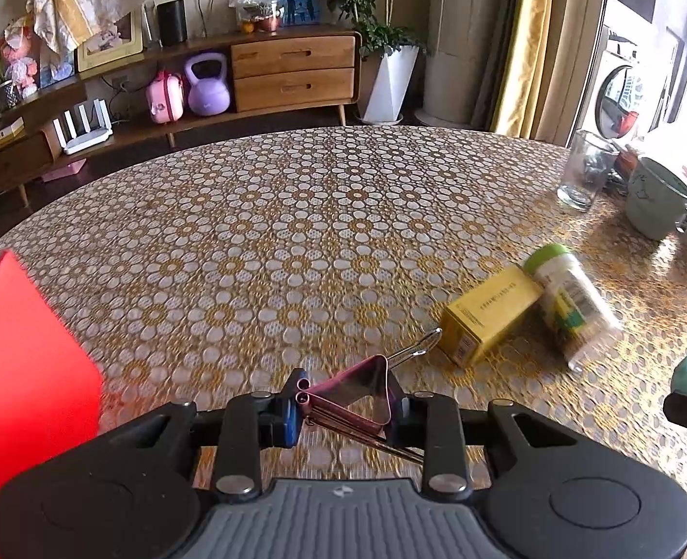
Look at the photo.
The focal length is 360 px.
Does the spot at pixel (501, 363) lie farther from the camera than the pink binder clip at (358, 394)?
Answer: Yep.
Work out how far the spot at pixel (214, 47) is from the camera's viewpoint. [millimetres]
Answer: It's roughly 1141 millimetres from the lens.
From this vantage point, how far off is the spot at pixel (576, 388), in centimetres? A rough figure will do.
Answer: Its depth is about 19 centimetres.
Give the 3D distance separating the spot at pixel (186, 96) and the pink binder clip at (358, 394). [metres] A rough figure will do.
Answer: Roughly 1.55 metres.
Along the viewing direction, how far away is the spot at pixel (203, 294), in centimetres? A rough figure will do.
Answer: It's about 24 centimetres away.
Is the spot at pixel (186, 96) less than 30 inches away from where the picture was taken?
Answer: Nope.
